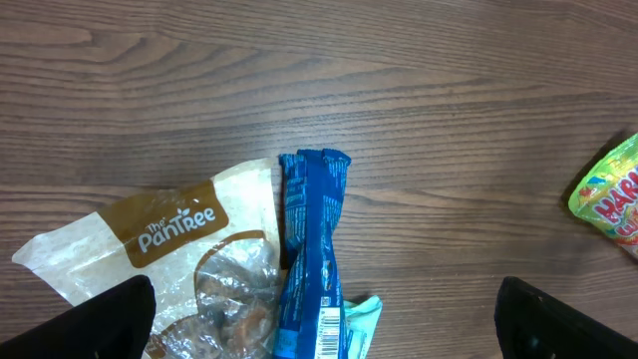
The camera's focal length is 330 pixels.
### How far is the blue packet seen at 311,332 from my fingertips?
The distance from the fingertips to the blue packet seen at 311,332 is 13.3 centimeters.

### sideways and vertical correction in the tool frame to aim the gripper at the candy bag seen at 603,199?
To center the candy bag seen at 603,199 on the tool axis, the gripper moves 29.3 centimeters to the right and 9.1 centimeters down.

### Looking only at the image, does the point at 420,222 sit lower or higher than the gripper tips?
The point at 420,222 is higher in the image.

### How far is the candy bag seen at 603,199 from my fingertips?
The distance from the fingertips to the candy bag seen at 603,199 is 37.7 centimeters.

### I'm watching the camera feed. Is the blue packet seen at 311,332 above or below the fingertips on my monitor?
In the shot, the blue packet seen at 311,332 is below the fingertips.

